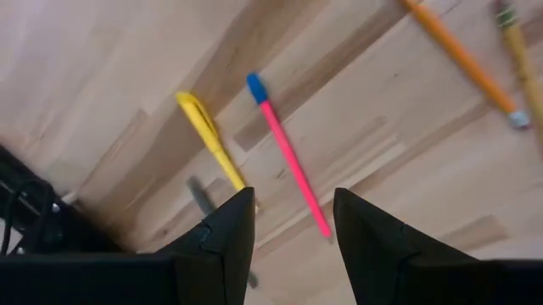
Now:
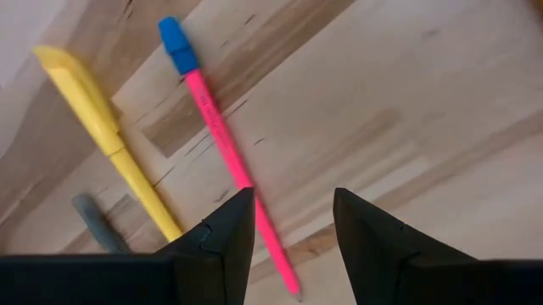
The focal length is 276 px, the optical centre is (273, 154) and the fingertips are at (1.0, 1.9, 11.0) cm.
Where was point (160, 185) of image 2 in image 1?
[241, 168]
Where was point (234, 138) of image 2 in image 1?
[288, 137]
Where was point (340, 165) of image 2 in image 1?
[352, 150]
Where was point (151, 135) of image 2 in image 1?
[237, 139]
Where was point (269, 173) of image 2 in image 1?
[308, 157]
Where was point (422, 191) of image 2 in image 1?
[404, 163]
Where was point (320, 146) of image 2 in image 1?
[338, 140]
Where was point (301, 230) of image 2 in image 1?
[330, 194]
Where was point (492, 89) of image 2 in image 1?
[435, 102]
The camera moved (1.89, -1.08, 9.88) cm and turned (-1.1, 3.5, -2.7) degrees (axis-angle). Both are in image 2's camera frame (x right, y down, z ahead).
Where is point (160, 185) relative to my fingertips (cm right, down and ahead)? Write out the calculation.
Same point in image 1: (241, 168)
Lens distortion: small
Corrected for the turn = (241, 168) rotated by (1.1, -3.5, 2.7) degrees = (223, 161)
Shift in x = 223 - 160 = 63 px
Pixels from centre = 223 - 273 = -50 px
Depth = (focal length × move right - pixels from centre × move ahead) / shift = (276 × 1.89 - (-50) × 9.88) / 63 = (521.64 - (-494)) / 63 = 1015.64 / 63 = 16.1 cm
Right of the camera = (x - centre x) × depth / focal length = (160 - 273) × 16.1 / 276 = -6.6 cm
Down from the camera = (y - centre y) × depth / focal length = (185 - 154) × 16.1 / 276 = 1.8 cm
From the fingertips = (right, down, depth) - fingertips = (-6.6, 1.8, 16.1) - (1.0, 1.9, 11.0) = (-7.6, -0.1, 5.1) cm
Between the fingers? no
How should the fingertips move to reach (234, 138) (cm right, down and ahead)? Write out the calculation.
Same point in image 1: (288, 137)
Lens distortion: small
Corrected for the turn = (288, 137) rotated by (1.1, -3.5, 2.7) degrees = (272, 132)
Shift in x = 272 - 234 = 38 px
Pixels from centre = 272 - 273 = -1 px
Depth = (focal length × move right - pixels from centre × move ahead) / shift = (276 × 1.89 - (-1) × 9.88) / 38 = (521.64 - (-9.88)) / 38 = 531.52 / 38 = 14.0 cm
Right of the camera = (x - centre x) × depth / focal length = (234 - 273) × 14.0 / 276 = -2.0 cm
Down from the camera = (y - centre y) × depth / focal length = (138 - 154) × 14.0 / 276 = -0.8 cm
From the fingertips = (right, down, depth) - fingertips = (-2.0, -0.8, 14.0) - (1.0, 1.9, 11.0) = (-3.0, -2.7, 3.0) cm
Between the fingers? no
